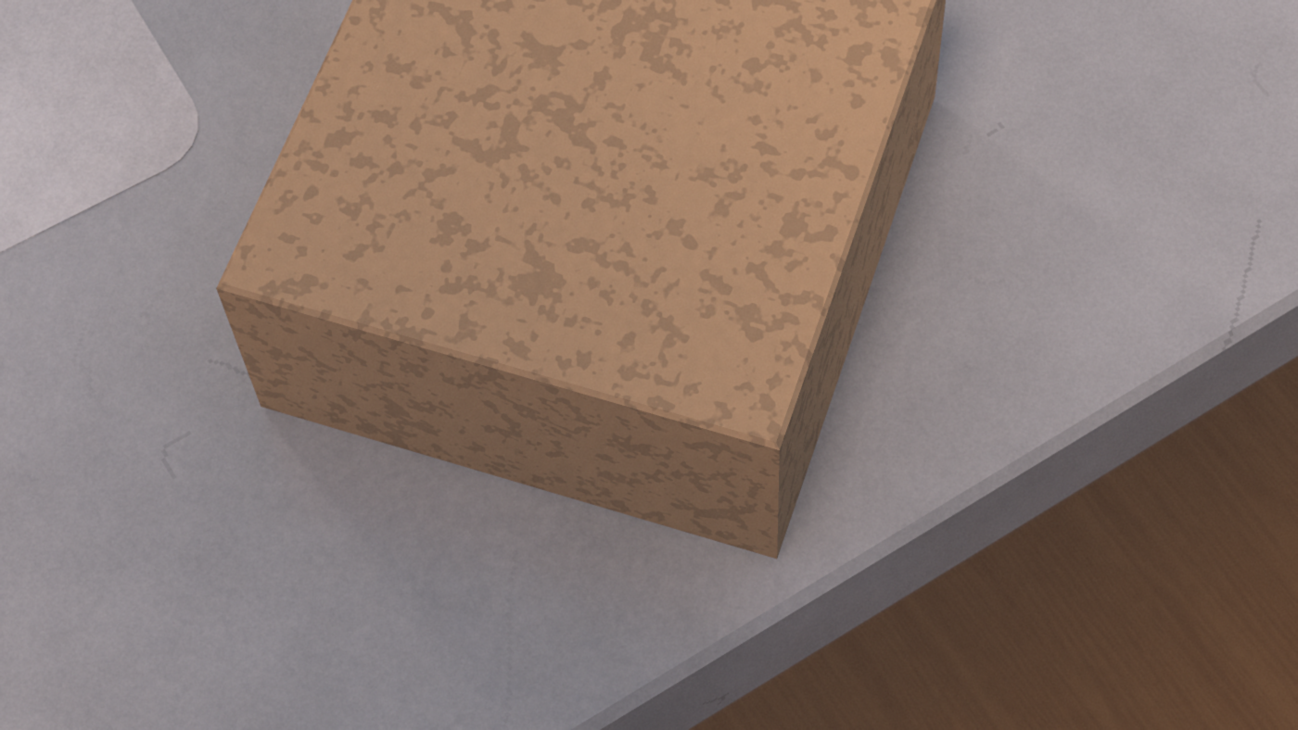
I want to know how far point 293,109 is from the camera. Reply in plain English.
In camera coordinates, point 293,109 has a depth of 485 mm.

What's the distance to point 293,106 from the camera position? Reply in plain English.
Point 293,106 lies at roughly 486 mm from the camera.

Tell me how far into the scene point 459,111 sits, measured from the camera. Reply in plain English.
The distance from the camera to point 459,111 is 431 mm.

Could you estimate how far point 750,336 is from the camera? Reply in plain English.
The distance from the camera to point 750,336 is 409 mm.

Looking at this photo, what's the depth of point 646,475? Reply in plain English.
Point 646,475 lies at roughly 426 mm from the camera.

